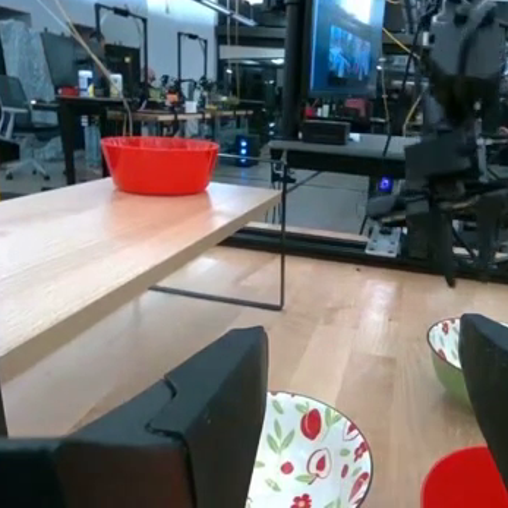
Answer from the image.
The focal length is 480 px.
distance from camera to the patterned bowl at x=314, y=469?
30.8 centimetres
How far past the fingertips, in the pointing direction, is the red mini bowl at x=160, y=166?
34.6 centimetres
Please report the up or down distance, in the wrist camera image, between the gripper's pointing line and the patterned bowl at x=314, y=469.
18.4 centimetres down
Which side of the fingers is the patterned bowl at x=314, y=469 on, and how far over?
1.2 centimetres to the left
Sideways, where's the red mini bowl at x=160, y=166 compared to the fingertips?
15.7 centimetres to the left
